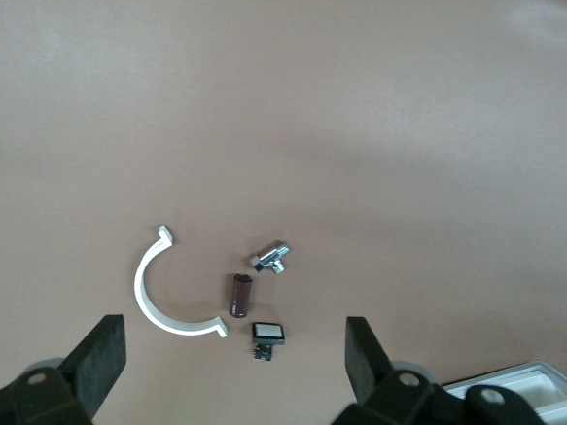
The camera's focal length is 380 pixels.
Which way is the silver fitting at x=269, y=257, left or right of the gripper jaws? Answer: right
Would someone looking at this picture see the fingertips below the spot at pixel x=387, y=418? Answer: no
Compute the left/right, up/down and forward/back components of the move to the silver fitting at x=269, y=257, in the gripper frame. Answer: 2.6 cm right, then 6.6 cm down, then 40.3 cm forward
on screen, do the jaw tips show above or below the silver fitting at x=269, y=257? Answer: below
